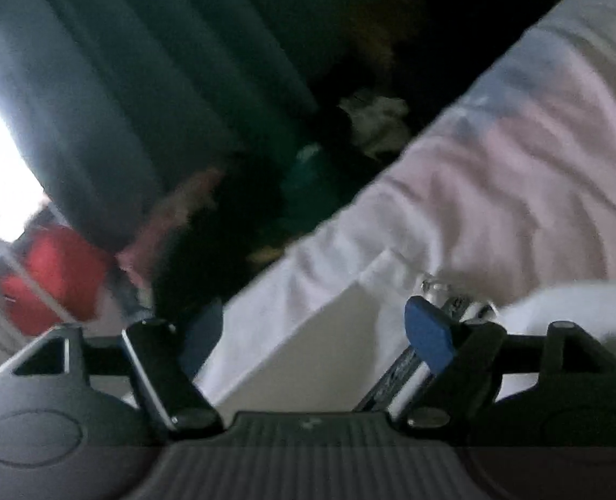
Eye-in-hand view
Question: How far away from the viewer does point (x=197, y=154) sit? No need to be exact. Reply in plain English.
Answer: Estimated at 1221 mm.

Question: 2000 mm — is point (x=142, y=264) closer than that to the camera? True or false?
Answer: true

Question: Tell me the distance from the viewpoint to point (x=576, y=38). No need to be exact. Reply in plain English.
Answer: 320 mm.

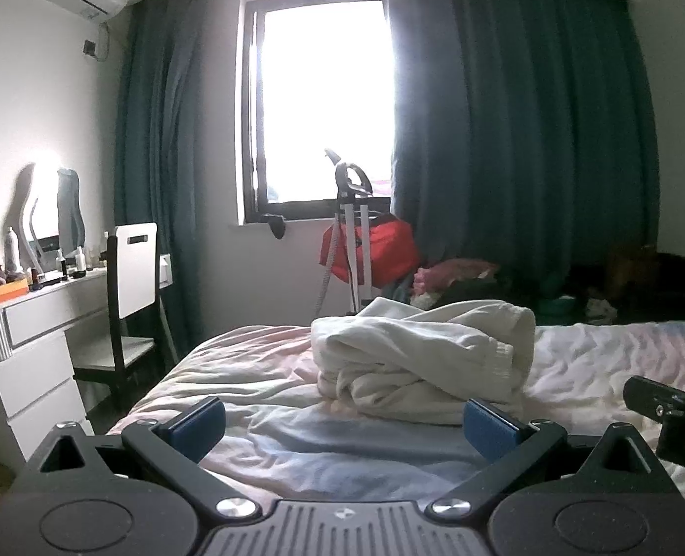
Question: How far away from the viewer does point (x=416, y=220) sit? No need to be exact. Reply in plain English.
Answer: Estimated at 1699 mm.

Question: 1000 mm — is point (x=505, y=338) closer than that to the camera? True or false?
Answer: true

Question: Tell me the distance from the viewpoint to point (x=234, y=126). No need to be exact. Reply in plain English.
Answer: 1848 mm.

